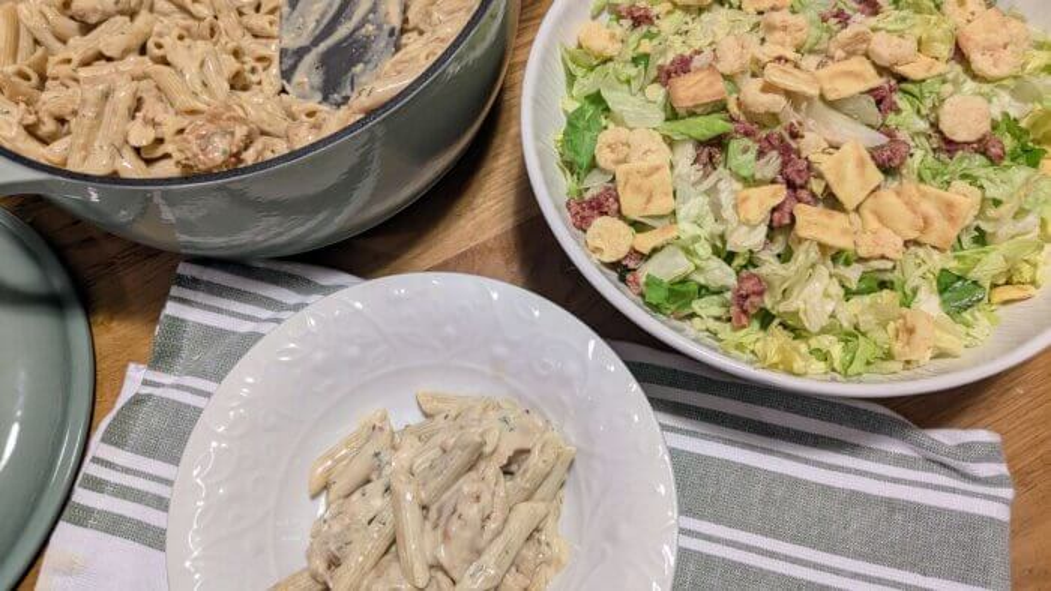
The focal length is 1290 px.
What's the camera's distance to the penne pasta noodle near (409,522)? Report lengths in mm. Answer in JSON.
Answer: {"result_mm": 520}
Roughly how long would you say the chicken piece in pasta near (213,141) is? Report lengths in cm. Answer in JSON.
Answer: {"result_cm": 3.6}
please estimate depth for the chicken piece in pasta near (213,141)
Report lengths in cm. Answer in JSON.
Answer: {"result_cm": 53.4}
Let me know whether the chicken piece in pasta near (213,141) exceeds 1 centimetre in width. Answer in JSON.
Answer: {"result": true}
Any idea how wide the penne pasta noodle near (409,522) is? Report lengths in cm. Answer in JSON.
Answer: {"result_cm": 1.1}
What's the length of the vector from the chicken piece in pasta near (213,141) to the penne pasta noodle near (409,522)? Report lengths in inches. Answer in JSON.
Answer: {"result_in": 6.9}
